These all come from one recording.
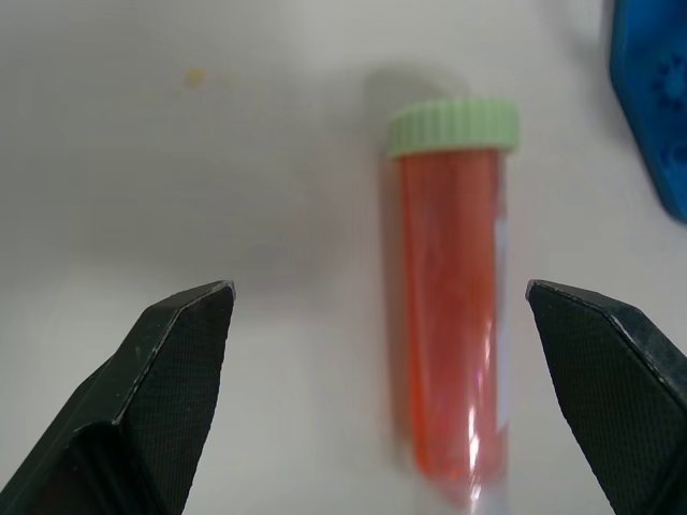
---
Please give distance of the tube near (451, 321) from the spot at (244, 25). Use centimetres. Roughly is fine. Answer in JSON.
{"value_cm": 11}
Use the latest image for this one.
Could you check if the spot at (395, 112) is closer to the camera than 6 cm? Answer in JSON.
{"value": false}
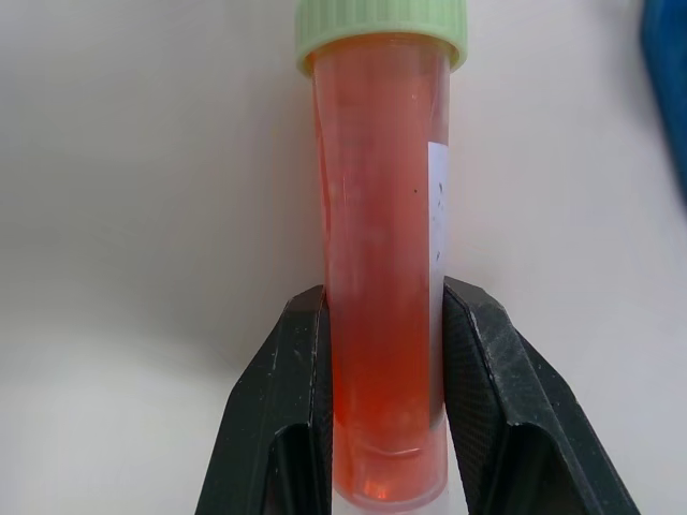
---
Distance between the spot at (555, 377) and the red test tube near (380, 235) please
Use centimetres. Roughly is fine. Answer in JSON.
{"value_cm": 4}
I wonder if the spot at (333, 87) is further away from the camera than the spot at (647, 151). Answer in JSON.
{"value": false}
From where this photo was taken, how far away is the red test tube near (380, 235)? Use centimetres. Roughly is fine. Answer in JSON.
{"value_cm": 8}
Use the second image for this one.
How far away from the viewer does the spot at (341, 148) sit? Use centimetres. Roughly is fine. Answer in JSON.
{"value_cm": 8}
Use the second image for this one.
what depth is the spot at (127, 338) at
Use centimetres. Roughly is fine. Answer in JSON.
{"value_cm": 10}
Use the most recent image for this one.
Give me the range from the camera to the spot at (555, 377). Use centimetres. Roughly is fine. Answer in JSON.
{"value_cm": 6}
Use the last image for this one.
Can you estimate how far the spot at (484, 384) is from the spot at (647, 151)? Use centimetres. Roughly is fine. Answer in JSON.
{"value_cm": 10}
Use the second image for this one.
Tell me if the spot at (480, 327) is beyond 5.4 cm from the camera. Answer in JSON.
{"value": true}
